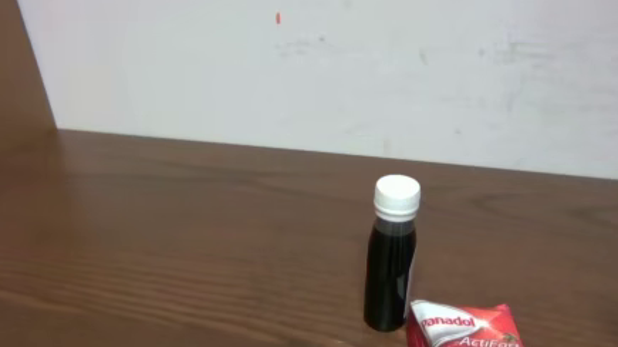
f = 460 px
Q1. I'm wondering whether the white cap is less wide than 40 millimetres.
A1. yes

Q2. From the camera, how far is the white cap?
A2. 296 millimetres

